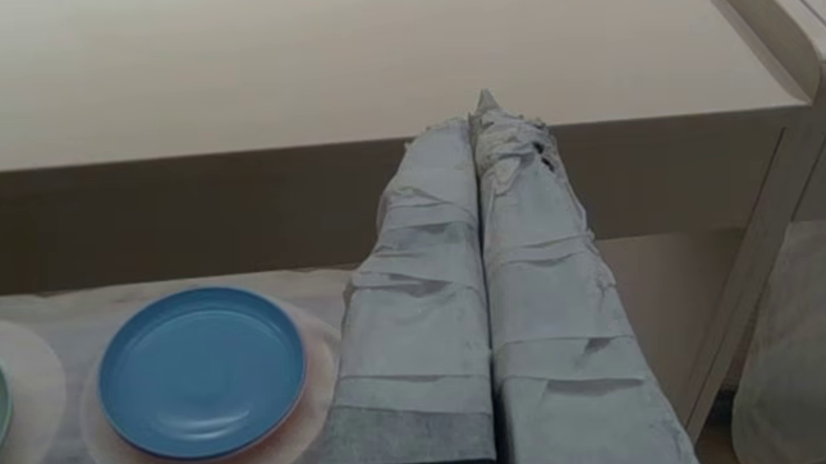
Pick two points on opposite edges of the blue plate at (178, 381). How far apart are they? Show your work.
True size ≈ 18.6 cm
Edges: (104, 406), (301, 341)
Size in pixels = sqrt((301 - 104)^2 + (406 - 341)^2) = 207 px
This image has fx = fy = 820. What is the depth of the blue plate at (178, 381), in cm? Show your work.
Distance = focal length * true size / size in pixels = 820 * 18.6 / 207 = 73.7 cm
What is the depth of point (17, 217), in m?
0.413
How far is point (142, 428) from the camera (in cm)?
72.4
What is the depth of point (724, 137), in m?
0.438
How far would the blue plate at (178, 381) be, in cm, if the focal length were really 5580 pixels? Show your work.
Distance = focal length * true size / size in pixels = 5580 * 18.6 / 207 = 501.4 cm
